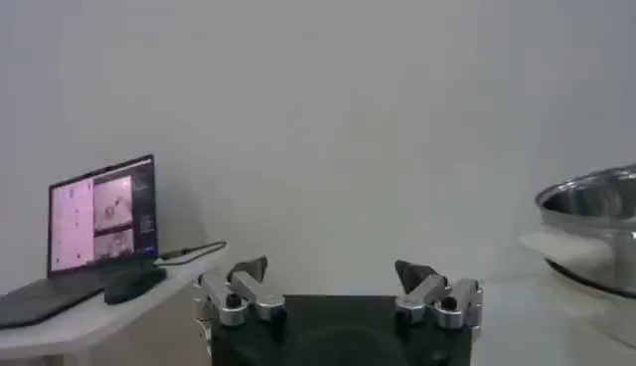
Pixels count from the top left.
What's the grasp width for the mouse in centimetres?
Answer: 4.7 centimeters.
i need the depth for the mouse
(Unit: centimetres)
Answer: 51.4 centimeters.
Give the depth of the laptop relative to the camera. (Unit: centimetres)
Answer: 81.4 centimeters.
